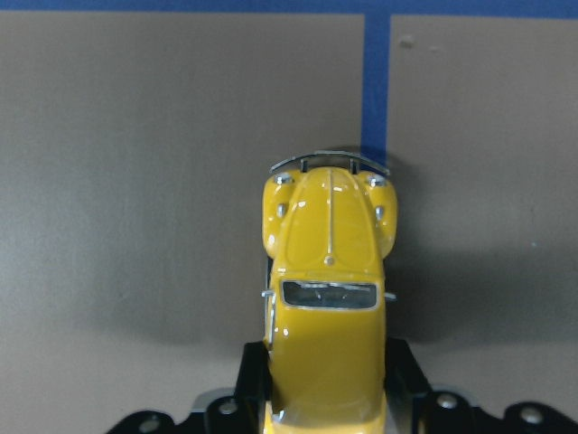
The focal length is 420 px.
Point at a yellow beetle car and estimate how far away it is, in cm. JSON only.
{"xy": [330, 214], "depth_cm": 13.7}
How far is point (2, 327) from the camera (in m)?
0.172
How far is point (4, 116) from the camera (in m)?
0.163
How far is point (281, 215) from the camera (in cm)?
14.4
